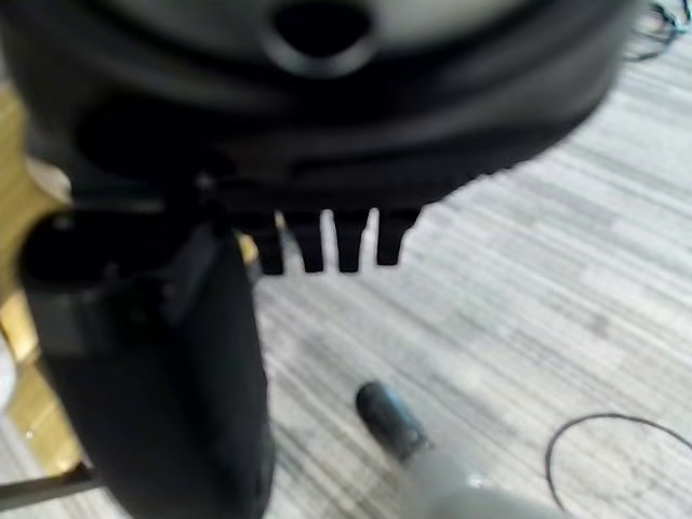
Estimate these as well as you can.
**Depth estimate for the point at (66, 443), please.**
45.4 cm

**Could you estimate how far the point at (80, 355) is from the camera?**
5.2 cm

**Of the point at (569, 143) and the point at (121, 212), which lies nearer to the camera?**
the point at (121, 212)

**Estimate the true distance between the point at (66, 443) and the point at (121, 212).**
58.1 cm

